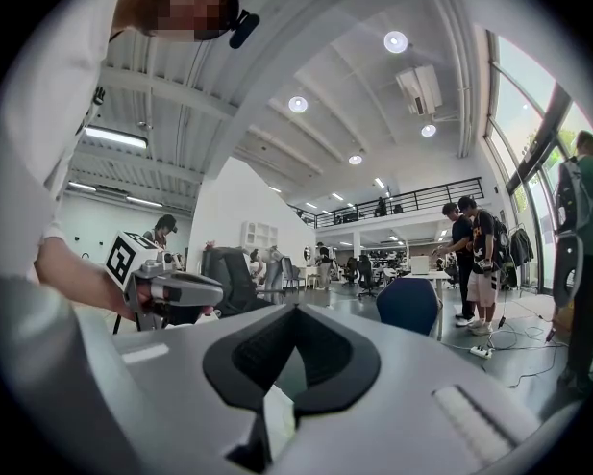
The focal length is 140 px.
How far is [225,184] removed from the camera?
3.28m

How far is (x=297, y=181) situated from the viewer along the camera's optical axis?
816.7 cm

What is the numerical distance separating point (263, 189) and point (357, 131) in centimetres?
428.3

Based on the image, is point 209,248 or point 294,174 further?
point 294,174

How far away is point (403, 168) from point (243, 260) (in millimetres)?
6795

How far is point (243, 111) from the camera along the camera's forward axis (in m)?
1.17

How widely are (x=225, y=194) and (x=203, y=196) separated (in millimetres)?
908

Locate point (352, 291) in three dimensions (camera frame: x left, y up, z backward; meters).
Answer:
(-1.782, -1.747, -4.330)

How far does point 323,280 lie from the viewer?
500.4 cm

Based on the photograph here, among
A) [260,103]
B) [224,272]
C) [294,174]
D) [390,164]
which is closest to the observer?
[260,103]

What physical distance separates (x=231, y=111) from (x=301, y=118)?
14.122 feet

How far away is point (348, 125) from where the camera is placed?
4.34 m

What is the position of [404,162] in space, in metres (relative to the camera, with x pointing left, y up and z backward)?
(-4.460, 3.074, -4.778)

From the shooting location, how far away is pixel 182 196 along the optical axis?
12.427ft

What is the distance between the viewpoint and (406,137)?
417.4 centimetres

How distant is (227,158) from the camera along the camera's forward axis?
6.218 ft

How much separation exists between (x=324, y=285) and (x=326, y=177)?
571.8cm

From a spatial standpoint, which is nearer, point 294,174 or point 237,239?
point 237,239

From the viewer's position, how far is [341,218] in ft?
22.96

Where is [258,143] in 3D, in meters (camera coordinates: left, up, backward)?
(1.644, 3.991, -5.425)

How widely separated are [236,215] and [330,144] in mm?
4951

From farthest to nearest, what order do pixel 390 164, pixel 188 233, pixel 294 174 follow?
1. pixel 294 174
2. pixel 390 164
3. pixel 188 233

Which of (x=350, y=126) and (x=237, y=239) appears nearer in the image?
(x=237, y=239)
